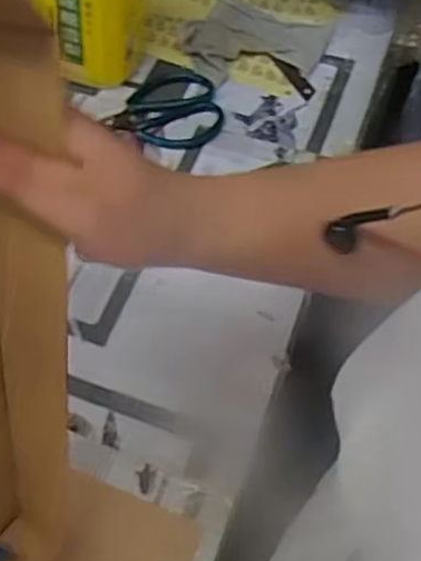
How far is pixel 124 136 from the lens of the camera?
62.9 cm

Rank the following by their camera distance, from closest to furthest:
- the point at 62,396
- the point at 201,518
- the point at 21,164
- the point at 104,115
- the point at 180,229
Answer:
1. the point at 21,164
2. the point at 180,229
3. the point at 62,396
4. the point at 201,518
5. the point at 104,115

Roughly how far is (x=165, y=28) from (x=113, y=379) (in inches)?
15.79

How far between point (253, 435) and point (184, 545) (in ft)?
0.278

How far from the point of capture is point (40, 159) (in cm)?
23.7

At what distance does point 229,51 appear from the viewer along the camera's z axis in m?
0.673

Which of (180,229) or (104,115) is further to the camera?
(104,115)

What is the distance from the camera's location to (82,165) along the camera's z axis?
0.238m

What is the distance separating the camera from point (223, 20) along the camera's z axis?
0.690 meters

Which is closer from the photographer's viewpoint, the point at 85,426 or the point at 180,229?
the point at 180,229

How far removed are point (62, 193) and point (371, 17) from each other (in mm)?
576

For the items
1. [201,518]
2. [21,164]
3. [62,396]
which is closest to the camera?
[21,164]

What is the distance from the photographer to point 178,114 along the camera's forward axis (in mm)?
641

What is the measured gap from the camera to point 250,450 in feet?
1.568

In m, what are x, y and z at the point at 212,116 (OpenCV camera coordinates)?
(0.001, -0.156, 0.637)

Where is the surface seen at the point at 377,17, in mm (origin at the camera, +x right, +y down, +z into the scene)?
(174, -275, 704)

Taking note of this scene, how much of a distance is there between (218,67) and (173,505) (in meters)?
0.423

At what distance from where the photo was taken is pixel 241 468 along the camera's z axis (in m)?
0.471

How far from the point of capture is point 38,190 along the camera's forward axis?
23.5 cm

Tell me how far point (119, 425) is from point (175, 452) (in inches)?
1.73

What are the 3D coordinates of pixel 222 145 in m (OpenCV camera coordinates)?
(0.011, -0.126, 0.625)

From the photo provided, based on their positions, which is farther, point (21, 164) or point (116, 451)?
point (116, 451)
